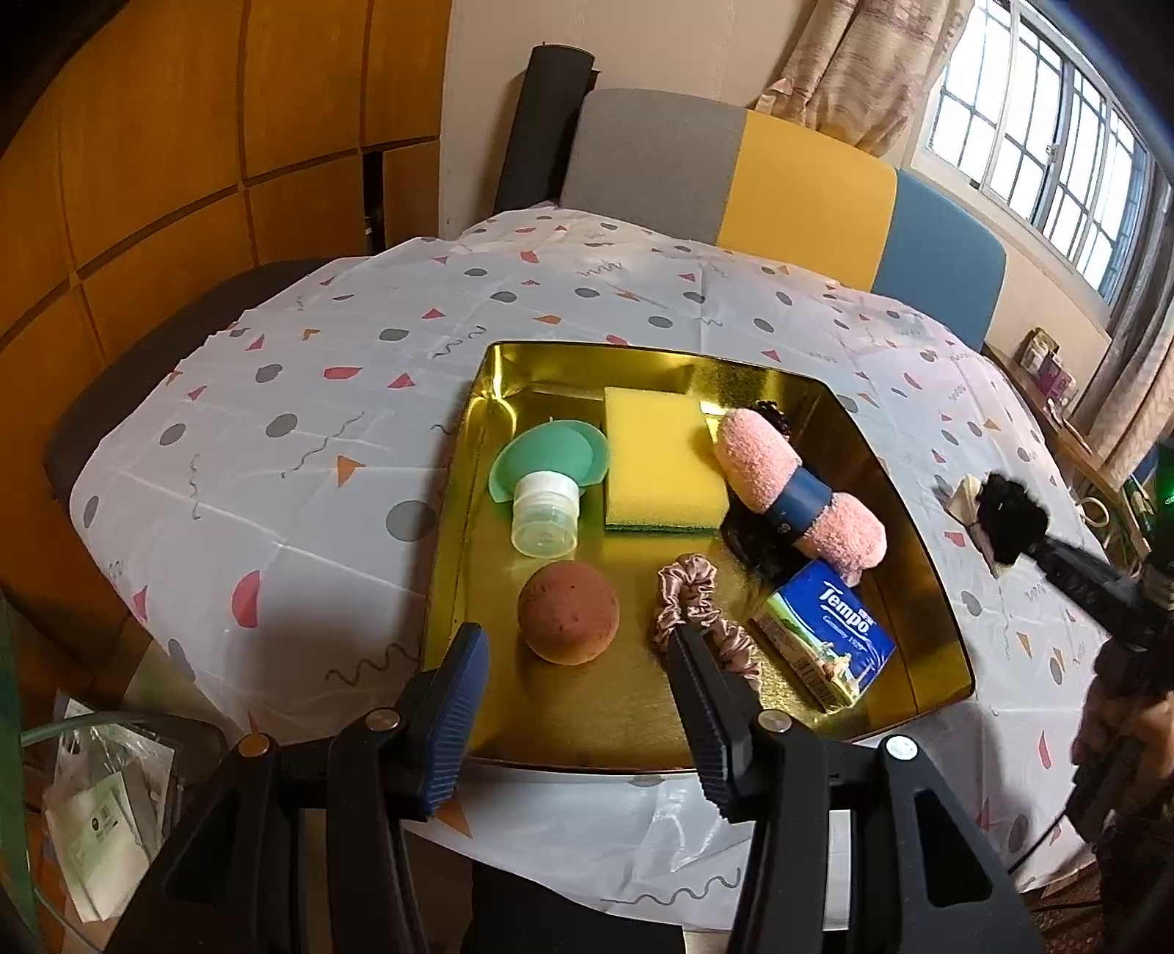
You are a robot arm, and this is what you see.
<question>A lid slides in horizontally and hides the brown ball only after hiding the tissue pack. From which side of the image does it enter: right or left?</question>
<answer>right</answer>
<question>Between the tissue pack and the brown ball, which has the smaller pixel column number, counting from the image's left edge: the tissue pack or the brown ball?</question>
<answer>the brown ball</answer>
